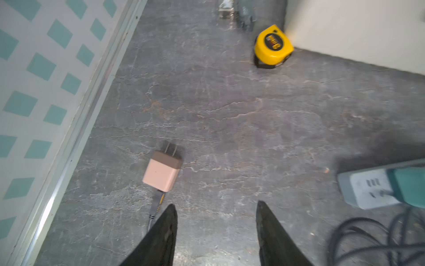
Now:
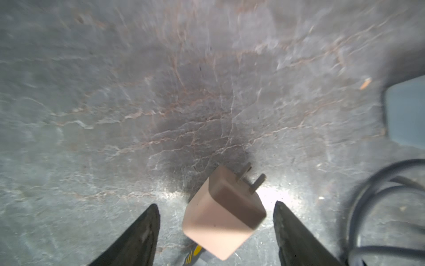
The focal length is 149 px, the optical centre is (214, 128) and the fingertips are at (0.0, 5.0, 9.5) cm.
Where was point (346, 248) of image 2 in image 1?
out of view
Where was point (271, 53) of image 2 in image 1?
[281, 151]
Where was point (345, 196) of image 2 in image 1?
[326, 235]
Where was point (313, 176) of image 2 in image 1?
[305, 217]
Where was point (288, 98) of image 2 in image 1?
[289, 172]
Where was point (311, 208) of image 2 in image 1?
[307, 240]
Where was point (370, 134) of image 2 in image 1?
[334, 197]
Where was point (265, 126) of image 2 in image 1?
[279, 184]
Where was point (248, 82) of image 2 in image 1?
[270, 161]
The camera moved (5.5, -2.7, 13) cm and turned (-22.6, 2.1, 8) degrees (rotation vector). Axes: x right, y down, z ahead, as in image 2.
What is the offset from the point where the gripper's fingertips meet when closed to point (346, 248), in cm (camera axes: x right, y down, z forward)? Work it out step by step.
In image 1: out of view, so can't triangulate
Estimated depth ≈ 13.4 cm
Right of the camera ≈ 11.9 cm
Down from the camera ≈ 10.1 cm
Offset = (right, down, depth) - fingertips = (11.9, 10.1, 13.4) - (0.0, 5.0, 9.5) = (11.9, 5.1, 3.9) cm
Is that point where the fingertips would close? no
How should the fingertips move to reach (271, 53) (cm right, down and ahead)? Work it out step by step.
In image 1: (281, 151)
Lens distortion: small, but non-square pixels can throw off triangulation
Estimated depth ≈ 10.5 cm
Right of the camera ≈ 4.0 cm
Down from the camera ≈ -4.9 cm
Offset = (right, down, depth) - fingertips = (4.0, -4.9, 10.5) - (0.0, 5.0, 9.5) = (4.0, -9.9, 1.0) cm
Is that point where the fingertips would close? no
